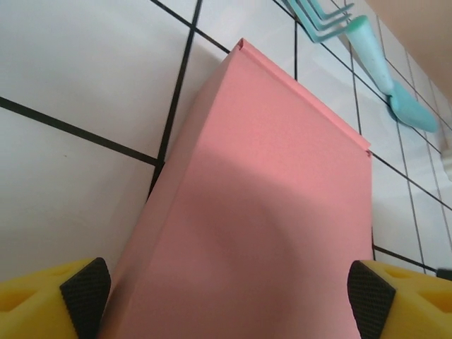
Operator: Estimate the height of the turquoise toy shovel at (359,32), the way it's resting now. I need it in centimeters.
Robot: 3.1 cm.
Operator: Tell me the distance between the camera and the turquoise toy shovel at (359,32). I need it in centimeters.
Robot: 30.1 cm.
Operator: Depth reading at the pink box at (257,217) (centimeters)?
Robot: 11.9 cm.
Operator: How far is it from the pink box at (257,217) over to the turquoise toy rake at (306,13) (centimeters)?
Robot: 25.9 cm.
